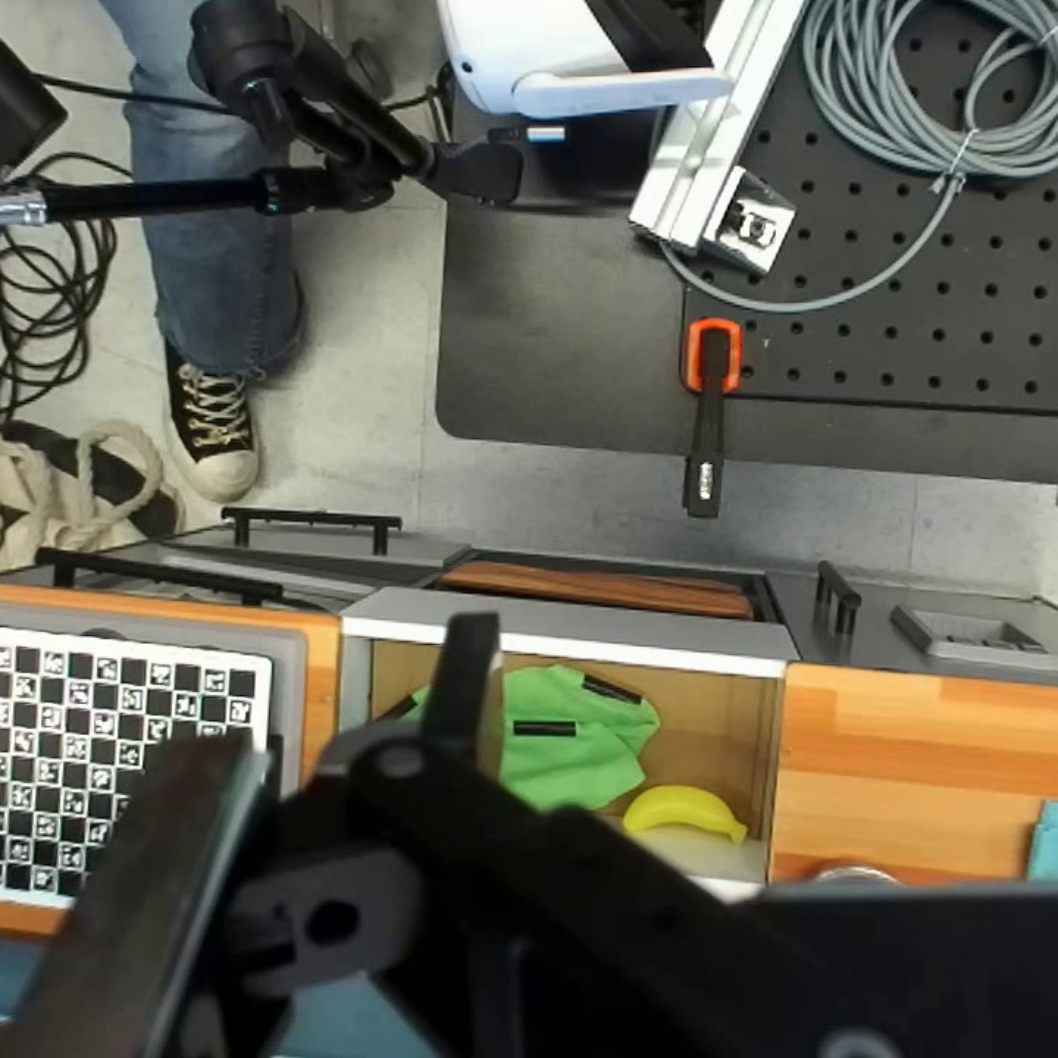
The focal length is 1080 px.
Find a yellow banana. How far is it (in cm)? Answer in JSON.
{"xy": [684, 805], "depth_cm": 84.8}
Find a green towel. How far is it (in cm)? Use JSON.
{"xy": [579, 722], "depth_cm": 85.4}
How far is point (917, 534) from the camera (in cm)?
129.7
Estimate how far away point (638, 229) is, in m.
0.582
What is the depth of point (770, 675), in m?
0.763
